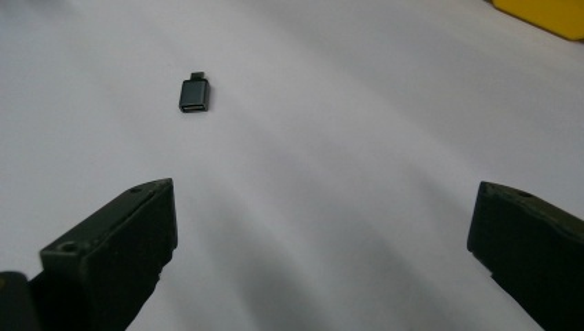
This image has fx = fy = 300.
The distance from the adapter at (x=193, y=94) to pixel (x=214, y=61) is thirty-four millimetres.
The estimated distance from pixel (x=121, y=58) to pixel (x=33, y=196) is ninety-six millimetres.
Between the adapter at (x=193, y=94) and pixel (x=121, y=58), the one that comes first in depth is the adapter at (x=193, y=94).
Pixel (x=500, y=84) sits one hundred sixty-five millimetres from the camera.
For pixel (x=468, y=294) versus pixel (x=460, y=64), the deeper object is pixel (x=460, y=64).
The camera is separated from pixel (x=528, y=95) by one hundred sixty millimetres.
